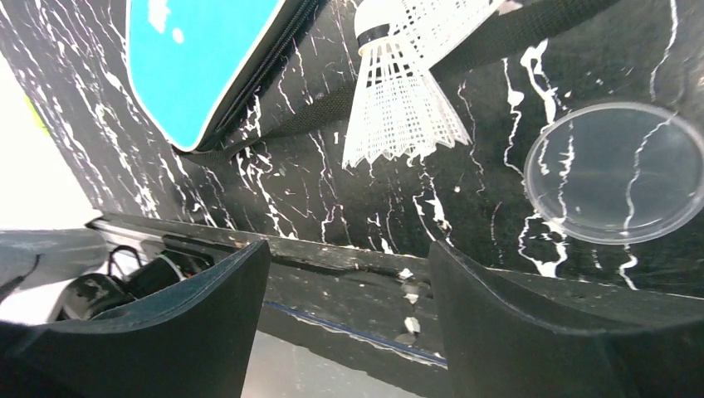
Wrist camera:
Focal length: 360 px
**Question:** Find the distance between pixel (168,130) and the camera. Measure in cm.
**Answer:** approx. 31.9 cm

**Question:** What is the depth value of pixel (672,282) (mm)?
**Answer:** approx. 165 mm

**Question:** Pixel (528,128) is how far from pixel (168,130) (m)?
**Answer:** approx. 0.291 m

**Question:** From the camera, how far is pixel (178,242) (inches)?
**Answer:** approx. 19.4 in

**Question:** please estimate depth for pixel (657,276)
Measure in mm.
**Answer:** approx. 167 mm

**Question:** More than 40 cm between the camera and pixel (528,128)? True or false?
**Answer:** false

